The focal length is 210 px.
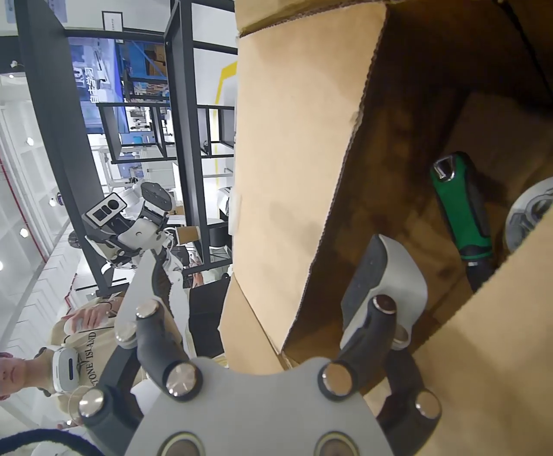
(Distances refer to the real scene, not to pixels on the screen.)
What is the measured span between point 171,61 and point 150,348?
3.022 feet

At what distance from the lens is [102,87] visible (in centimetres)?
230.5

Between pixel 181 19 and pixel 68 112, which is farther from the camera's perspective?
pixel 68 112

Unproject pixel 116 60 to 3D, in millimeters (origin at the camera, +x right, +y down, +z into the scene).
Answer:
(-1752, -1879, 2152)

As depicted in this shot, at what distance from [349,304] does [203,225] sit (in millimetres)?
664

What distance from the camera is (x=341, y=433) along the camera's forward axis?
47mm

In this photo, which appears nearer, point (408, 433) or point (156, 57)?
point (408, 433)

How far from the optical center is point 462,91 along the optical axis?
149mm

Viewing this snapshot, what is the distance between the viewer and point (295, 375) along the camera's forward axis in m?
0.059

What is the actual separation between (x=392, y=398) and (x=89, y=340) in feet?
3.581

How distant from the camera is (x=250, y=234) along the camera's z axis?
186mm

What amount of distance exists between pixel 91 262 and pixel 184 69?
58.7 cm

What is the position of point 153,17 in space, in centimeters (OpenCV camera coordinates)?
(-152.5, -270.7, 241.4)

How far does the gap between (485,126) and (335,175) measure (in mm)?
156

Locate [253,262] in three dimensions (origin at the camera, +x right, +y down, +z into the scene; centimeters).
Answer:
(-1.7, 3.4, 19.4)

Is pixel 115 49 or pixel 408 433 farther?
pixel 115 49

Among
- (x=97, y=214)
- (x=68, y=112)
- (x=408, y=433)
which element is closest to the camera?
(x=408, y=433)

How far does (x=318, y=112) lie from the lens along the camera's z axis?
0.091 metres

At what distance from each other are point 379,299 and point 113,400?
0.295ft

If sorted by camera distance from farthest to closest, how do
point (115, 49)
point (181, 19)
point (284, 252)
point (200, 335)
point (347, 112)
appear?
point (115, 49) > point (200, 335) > point (181, 19) > point (284, 252) > point (347, 112)

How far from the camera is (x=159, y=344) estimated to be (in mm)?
65

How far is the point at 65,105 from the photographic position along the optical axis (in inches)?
20.73

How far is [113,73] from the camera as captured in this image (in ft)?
7.344
